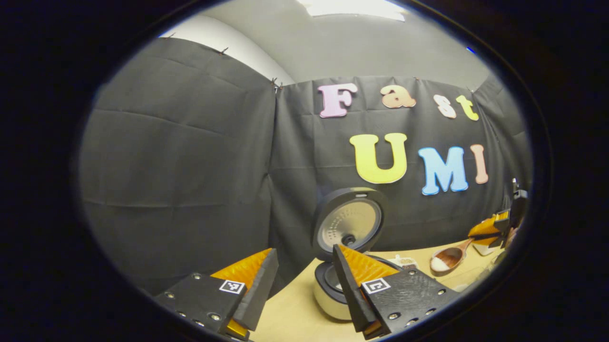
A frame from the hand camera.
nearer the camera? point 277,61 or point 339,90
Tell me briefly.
Point 339,90, by the look of it.
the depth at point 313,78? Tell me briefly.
Somewhere near 270.6 centimetres.
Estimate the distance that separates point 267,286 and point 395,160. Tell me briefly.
About 88.8 centimetres.
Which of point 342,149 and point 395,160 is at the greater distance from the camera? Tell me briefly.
Point 342,149 is deeper.
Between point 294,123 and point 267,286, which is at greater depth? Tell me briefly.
It would be point 294,123.
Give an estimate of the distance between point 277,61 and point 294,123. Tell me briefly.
Looks like 237.7 centimetres.
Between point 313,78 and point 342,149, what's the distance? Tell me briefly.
I'd say 284.0 centimetres.
